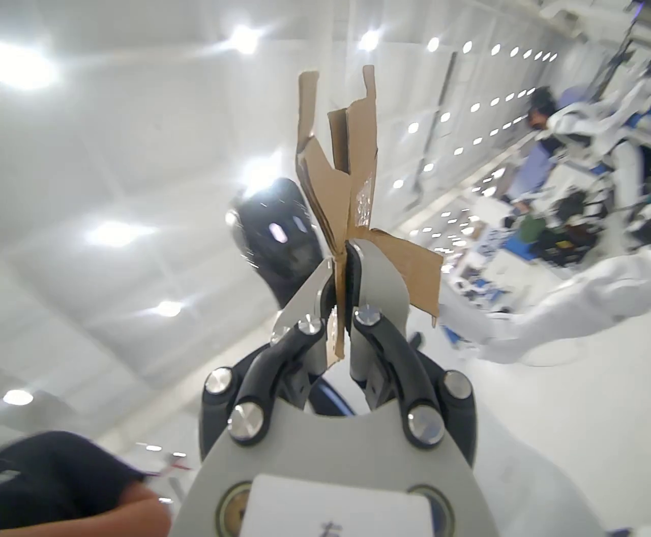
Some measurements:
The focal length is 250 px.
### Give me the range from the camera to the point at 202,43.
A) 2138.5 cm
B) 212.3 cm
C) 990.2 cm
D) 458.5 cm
B

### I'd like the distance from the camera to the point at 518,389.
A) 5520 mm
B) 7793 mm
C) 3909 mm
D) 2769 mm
D

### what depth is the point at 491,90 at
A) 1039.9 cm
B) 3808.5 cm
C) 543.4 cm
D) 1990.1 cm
C

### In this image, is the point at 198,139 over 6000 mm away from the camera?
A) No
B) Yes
A

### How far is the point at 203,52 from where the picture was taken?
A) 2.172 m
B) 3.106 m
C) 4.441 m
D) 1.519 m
A

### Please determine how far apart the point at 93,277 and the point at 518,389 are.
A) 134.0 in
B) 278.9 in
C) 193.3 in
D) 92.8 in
C

